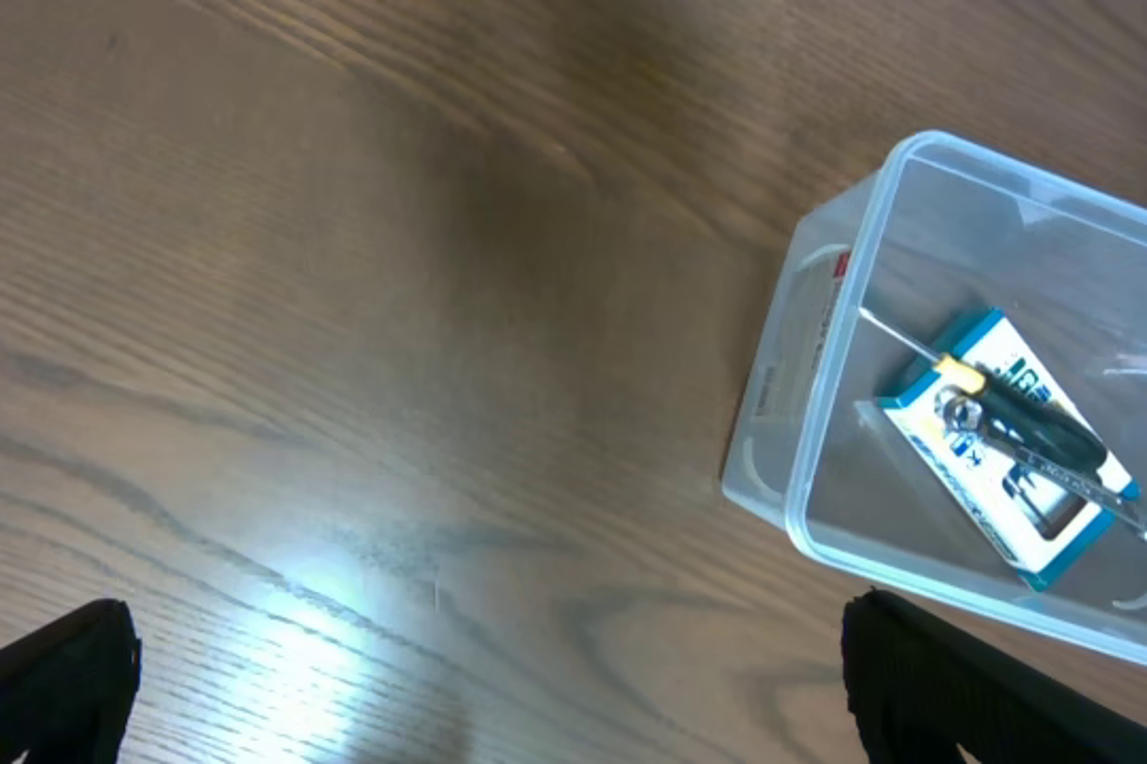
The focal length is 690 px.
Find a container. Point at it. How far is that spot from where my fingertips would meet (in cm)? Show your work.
Where the fingertips would meet: at (506, 627), depth ≈ 9.5 cm
Container: at (963, 232), depth ≈ 37.6 cm
Ahead = object depth − fingertip depth = 37.6 − 9.5 = 28.1 cm
Right of the fingertips ≈ 24.8 cm
Down from the fingertips ≈ -11.7 cm
Straight-line distance = √(ahead² + right² + down²) = √(28.1² + 24.8² + (-11.7)²) = 39.3 cm
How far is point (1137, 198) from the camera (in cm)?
41.0
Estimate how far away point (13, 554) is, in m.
0.328
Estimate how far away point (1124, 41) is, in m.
0.410
